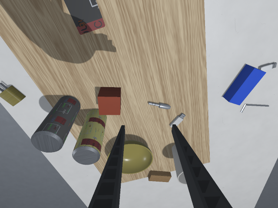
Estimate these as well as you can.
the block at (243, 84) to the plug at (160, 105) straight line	0.201 m
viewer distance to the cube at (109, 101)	0.326 m
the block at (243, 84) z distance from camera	0.354 m
